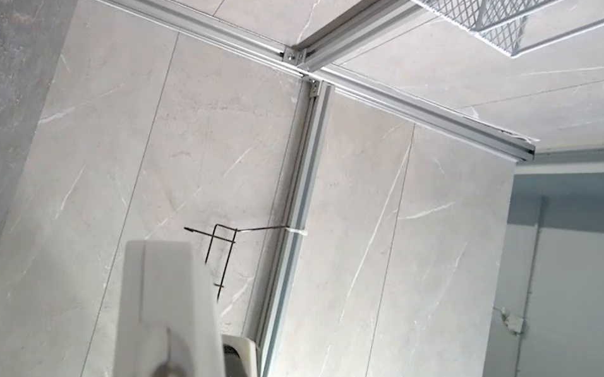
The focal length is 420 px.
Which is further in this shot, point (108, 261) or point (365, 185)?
point (365, 185)

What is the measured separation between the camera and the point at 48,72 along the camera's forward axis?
53.4 centimetres

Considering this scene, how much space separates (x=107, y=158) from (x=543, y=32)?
63.8 centimetres

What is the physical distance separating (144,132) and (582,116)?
740 millimetres

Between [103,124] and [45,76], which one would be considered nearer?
[45,76]

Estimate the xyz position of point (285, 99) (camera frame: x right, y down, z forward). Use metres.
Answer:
(-0.036, -0.161, 0.822)

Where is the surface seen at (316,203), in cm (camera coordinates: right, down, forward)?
(1.8, 2.2, 84.6)

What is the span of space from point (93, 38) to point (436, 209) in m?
0.742

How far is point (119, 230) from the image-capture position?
686 millimetres

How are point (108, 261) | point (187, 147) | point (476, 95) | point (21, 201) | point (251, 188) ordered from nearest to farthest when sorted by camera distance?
point (21, 201), point (108, 261), point (187, 147), point (251, 188), point (476, 95)

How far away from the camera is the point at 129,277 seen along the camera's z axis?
69 millimetres

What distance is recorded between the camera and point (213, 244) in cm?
76.0

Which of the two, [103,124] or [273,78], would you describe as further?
[273,78]

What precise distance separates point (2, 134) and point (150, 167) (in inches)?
12.73

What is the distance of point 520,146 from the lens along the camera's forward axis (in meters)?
1.039

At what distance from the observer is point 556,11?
0.568 metres

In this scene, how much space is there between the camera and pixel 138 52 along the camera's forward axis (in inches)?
27.33

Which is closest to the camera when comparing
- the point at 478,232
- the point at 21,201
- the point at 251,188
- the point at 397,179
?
the point at 21,201

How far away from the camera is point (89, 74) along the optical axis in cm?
65.4

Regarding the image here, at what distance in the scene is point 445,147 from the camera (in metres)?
0.985

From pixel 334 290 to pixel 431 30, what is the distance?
0.457 meters

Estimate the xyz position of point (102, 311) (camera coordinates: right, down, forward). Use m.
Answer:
(-0.336, 0.196, 0.675)

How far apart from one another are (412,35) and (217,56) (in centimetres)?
32.0
